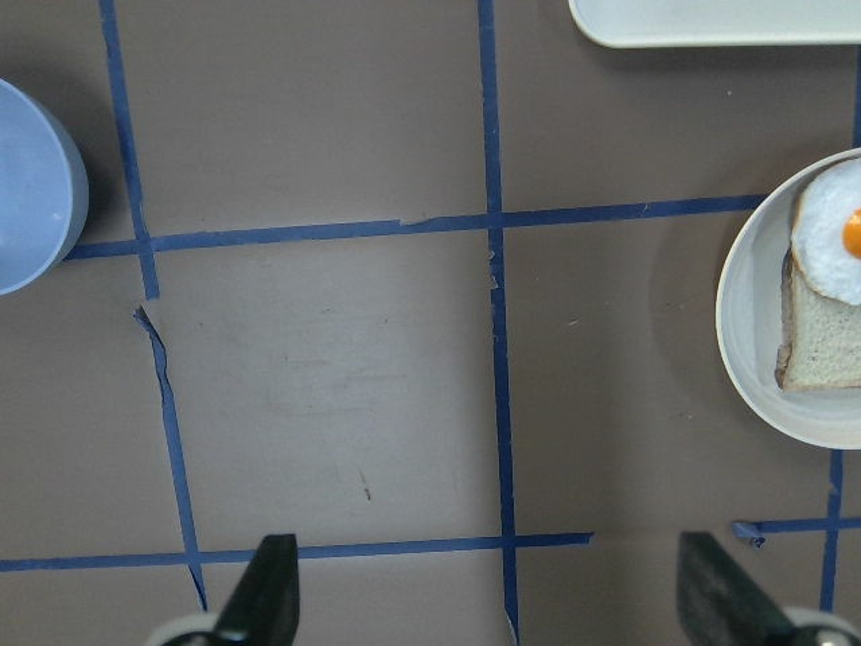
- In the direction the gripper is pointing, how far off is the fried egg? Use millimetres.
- 244mm.
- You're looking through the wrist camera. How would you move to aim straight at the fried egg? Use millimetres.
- 232mm right, 91mm up.
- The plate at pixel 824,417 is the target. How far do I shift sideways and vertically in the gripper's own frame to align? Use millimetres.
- 258mm right, 38mm down.
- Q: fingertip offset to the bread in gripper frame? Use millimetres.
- 244mm right, 12mm up, 260mm forward.
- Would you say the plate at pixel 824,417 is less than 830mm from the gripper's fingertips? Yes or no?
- Yes.
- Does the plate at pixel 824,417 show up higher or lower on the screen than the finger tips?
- Higher.
